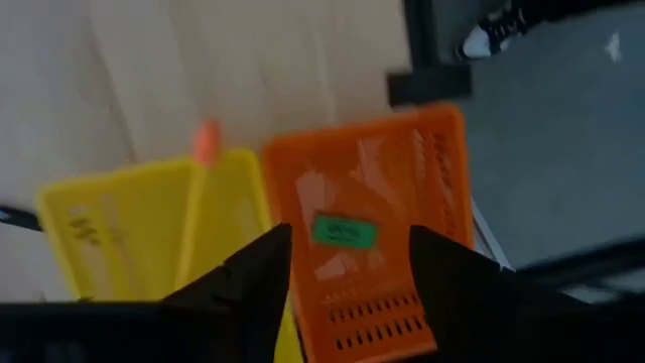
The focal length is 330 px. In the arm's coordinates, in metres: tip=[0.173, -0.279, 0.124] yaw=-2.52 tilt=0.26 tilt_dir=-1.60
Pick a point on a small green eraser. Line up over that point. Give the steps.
Small green eraser: pixel (344, 232)
Going straight down, the gripper lands at: (310, 186)
Offset right in the picture ≈ 0.025 m
Offset up in the picture ≈ -0.036 m
Picture right, in the arm's axes = (cos(yaw), sin(yaw)) = (cos(-2.52), sin(-2.52)) = (-0.813, -0.582)
Picture up, in the arm's axes = (-sin(yaw), cos(yaw)) = (0.582, -0.813)
Move = offset right × picture right + offset up × picture up = 0.025 × (-0.813, -0.582) + (-0.036) × (0.582, -0.813) = (-0.041, 0.015) m
Goal = tip + move = (0.173, -0.279) + (-0.041, 0.015) = (0.132, -0.264) m
Distance to move = √((-0.041)² + 0.015²) = 0.044 m
Lined up already (within 0.02 m)? 0.044 ≥ 0.02, so no
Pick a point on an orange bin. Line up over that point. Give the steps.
Orange bin: pixel (388, 202)
Going straight down, the gripper lands at: (310, 186)
Offset right in the picture ≈ 0.060 m
Offset up in the picture ≈ -0.014 m
Picture right, in the arm's axes = (cos(yaw), sin(yaw)) = (cos(-2.52), sin(-2.52)) = (-0.813, -0.582)
Picture up, in the arm's axes = (-sin(yaw), cos(yaw)) = (0.582, -0.813)
Move = offset right × picture right + offset up × picture up = 0.060 × (-0.813, -0.582) + (-0.014) × (0.582, -0.813) = (-0.057, -0.024) m
Goal = tip + move = (0.173, -0.279) + (-0.057, -0.024) = (0.116, -0.303) m
Distance to move = √((-0.057)² + (-0.024)²) = 0.062 m
Lined up already (within 0.02 m)? 0.062 ≥ 0.02, so no
